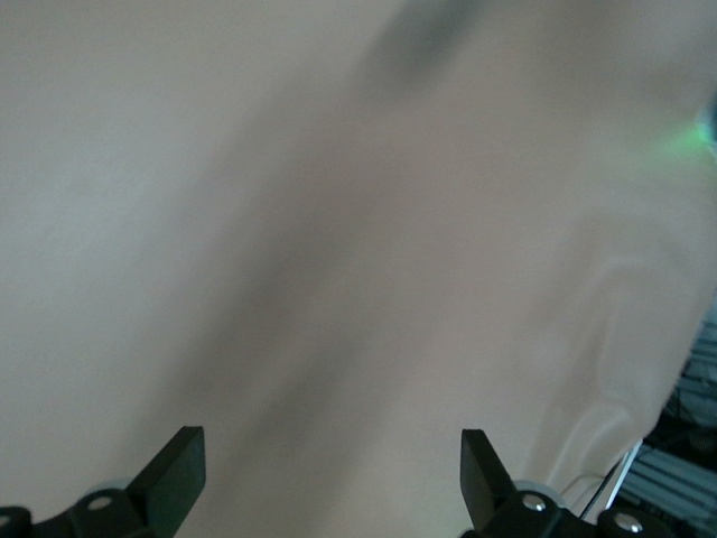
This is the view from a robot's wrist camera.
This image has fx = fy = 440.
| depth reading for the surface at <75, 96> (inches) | 14.8 |
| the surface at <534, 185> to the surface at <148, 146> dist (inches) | 19.1 |
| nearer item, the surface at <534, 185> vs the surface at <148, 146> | surface at <148, 146> |
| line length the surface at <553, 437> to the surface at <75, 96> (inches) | 28.3 |
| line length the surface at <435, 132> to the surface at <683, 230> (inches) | 21.1 |
